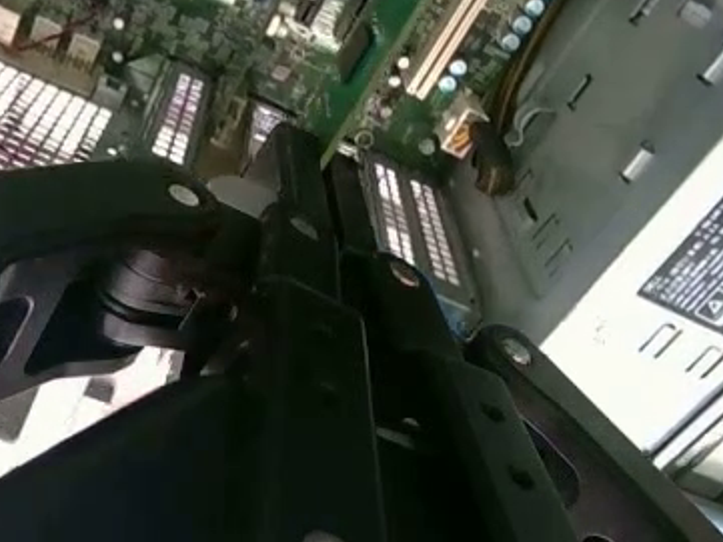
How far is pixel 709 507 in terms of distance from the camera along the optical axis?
562mm

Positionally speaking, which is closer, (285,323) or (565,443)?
(285,323)

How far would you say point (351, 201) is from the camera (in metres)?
0.145

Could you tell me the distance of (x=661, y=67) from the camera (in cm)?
28.1

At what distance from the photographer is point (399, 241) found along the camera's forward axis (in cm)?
33.4

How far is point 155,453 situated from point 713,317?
0.800ft

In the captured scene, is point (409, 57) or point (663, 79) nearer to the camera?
point (663, 79)

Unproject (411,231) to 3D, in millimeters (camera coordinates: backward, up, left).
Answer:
(-348, 18, -21)

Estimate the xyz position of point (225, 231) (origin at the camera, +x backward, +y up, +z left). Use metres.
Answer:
(-0.117, 0.006, 0.020)

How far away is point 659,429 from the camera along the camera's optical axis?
30.6cm

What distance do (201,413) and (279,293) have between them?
21mm

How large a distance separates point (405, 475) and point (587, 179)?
8.85 inches

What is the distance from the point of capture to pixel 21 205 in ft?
0.294

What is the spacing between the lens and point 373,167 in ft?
1.250

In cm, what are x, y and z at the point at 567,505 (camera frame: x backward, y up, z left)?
(-11.0, -3.0, -2.6)

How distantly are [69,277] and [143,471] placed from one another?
0.108ft

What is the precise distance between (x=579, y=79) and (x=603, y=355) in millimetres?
114

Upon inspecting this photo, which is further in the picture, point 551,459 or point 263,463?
point 551,459

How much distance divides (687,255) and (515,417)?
186mm

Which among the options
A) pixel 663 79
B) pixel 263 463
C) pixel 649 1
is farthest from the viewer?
pixel 649 1

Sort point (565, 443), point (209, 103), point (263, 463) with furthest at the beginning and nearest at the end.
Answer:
1. point (209, 103)
2. point (565, 443)
3. point (263, 463)

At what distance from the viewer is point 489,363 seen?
122 millimetres

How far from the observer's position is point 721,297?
273 millimetres
